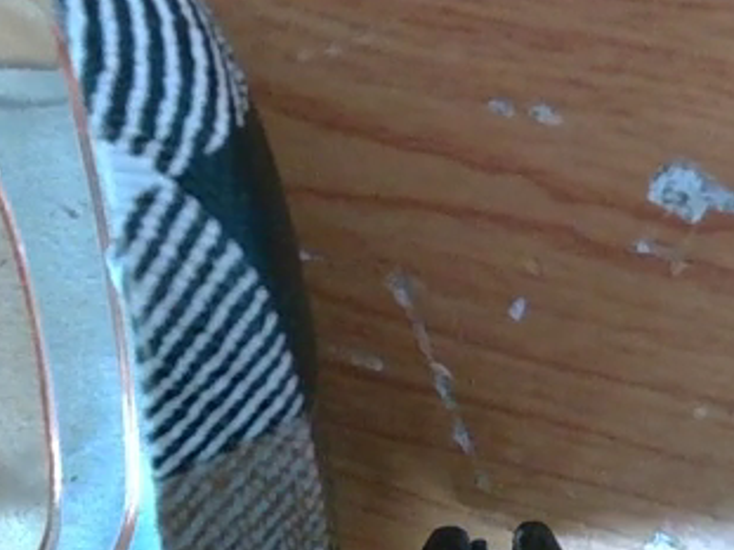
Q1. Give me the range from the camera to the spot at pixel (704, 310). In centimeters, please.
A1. 8.4 cm from the camera.

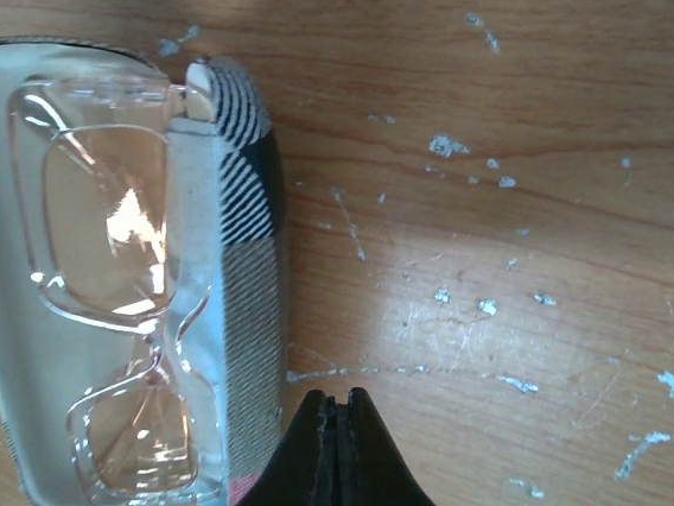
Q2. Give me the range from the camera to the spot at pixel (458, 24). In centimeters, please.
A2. 10.0 cm from the camera.

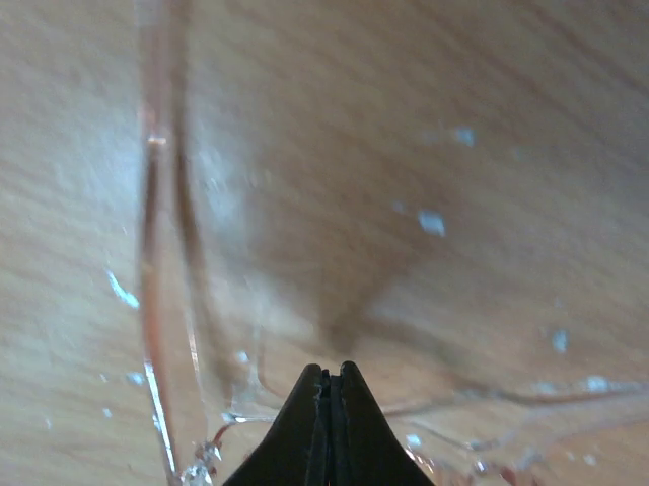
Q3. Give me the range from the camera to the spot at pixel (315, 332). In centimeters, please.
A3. 9.9 cm from the camera.

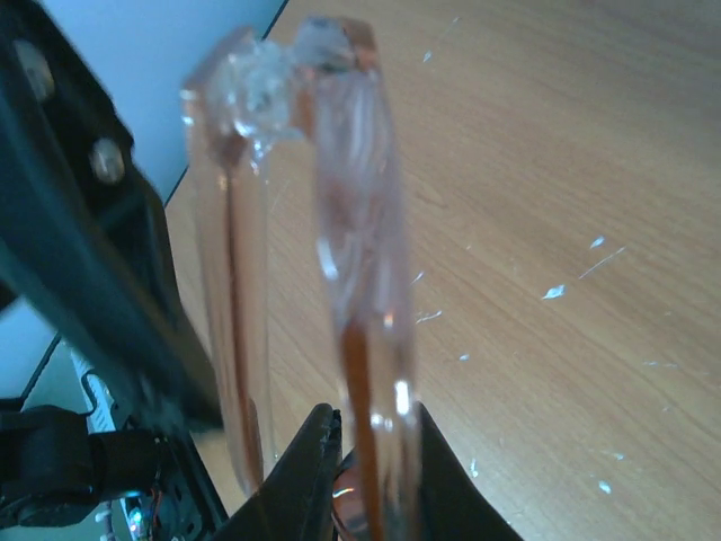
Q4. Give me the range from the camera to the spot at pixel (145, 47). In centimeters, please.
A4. 49.3 cm from the camera.

